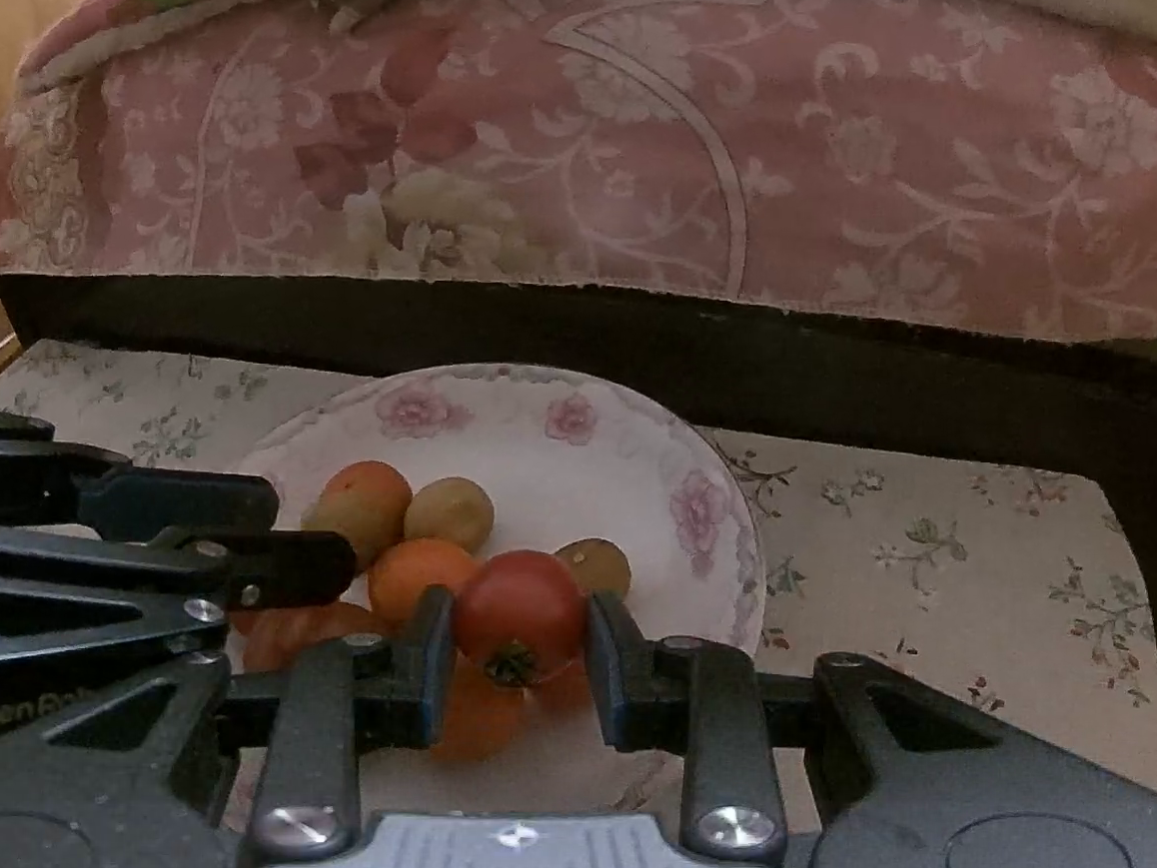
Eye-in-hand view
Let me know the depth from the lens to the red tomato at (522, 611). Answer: Maybe 0.135 m.
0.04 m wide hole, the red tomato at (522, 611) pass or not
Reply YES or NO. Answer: YES
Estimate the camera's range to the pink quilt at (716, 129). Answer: 0.219 m or so.
